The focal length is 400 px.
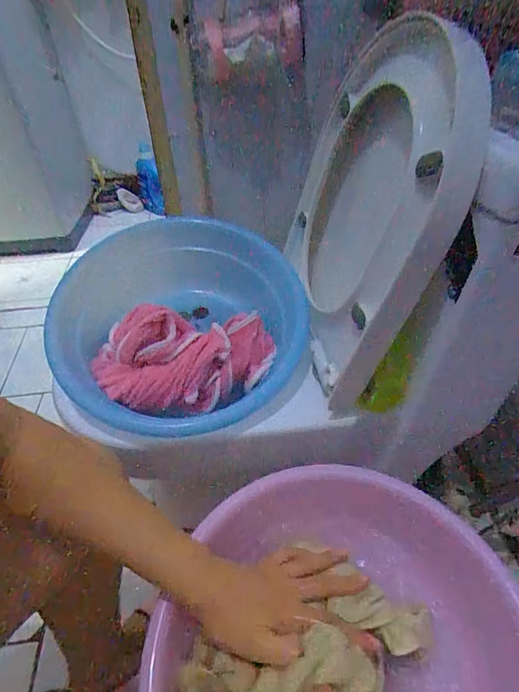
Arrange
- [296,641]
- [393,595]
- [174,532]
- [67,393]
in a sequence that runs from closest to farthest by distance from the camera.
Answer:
[296,641] → [174,532] → [393,595] → [67,393]

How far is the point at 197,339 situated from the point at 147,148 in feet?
0.797

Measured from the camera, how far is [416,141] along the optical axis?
42.3 cm

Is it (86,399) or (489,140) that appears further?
(86,399)

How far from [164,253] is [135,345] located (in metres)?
0.192

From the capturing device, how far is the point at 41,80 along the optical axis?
413 mm

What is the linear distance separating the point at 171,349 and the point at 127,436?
129 millimetres

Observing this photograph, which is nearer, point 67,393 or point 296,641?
point 296,641

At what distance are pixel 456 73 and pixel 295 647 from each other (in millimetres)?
501

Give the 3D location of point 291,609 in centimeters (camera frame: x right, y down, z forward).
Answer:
(3.0, 24.1, 36.3)

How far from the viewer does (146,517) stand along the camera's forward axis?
1.220 feet

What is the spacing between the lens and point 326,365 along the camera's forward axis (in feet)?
1.796

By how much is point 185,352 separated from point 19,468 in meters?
0.262

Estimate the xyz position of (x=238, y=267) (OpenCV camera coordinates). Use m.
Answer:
(-0.035, -0.130, 0.656)

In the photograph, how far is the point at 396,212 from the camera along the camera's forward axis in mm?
453

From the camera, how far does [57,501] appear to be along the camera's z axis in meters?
0.350

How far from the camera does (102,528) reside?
362mm

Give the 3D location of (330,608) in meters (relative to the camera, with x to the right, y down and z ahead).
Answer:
(0.068, 0.250, 0.377)

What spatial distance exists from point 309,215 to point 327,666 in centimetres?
52.9

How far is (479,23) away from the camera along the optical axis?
0.304m

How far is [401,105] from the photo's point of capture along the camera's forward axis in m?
0.357

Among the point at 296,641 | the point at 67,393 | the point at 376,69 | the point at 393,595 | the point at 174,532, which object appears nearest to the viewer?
the point at 376,69
